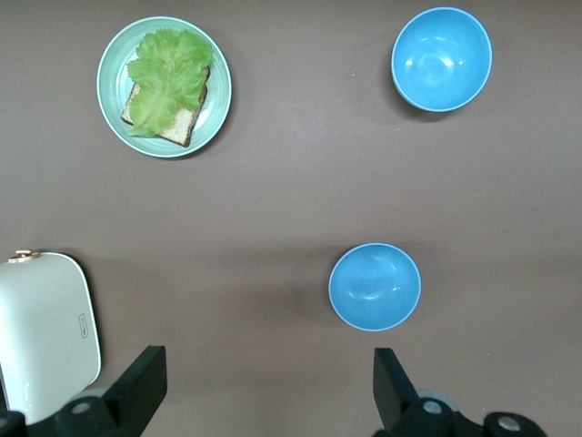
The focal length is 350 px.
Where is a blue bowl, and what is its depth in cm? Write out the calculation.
Location: (443, 52)
Edges: (392, 59), (491, 59)
Size in the image = 491 - 392 = 99 px
True size: about 13.0 cm
Depth = focal length * true size / size in the image = 350 * 13.0 / 99 = 46.0 cm
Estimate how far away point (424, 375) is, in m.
0.582
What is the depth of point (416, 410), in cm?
10.4
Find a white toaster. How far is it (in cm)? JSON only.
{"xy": [49, 341], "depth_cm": 47.2}
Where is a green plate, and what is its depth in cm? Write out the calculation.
Location: (114, 82)
Edges: (114, 37), (213, 136)
Size in the image = sqrt((213 - 114)^2 + (136 - 37)^2) = 140 px
True size: about 20.0 cm
Depth = focal length * true size / size in the image = 350 * 20.0 / 140 = 50.0 cm
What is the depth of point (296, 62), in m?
0.523
